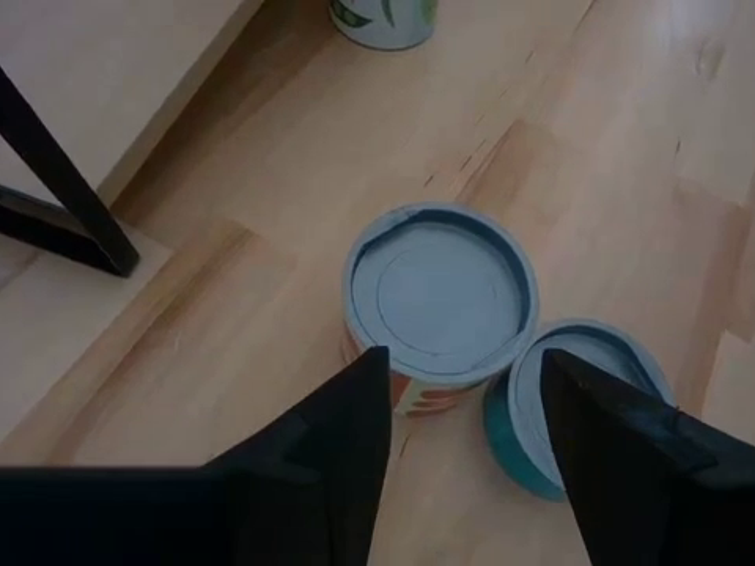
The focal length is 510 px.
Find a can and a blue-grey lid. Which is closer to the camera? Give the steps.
Can: at (387, 24), depth: about 27.4 cm
Blue-grey lid: at (441, 282), depth: about 17.6 cm
Depths: 17.6 < 27.4
Closer: blue-grey lid
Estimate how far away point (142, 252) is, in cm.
21.4
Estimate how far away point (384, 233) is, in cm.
17.3
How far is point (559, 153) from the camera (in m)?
0.277
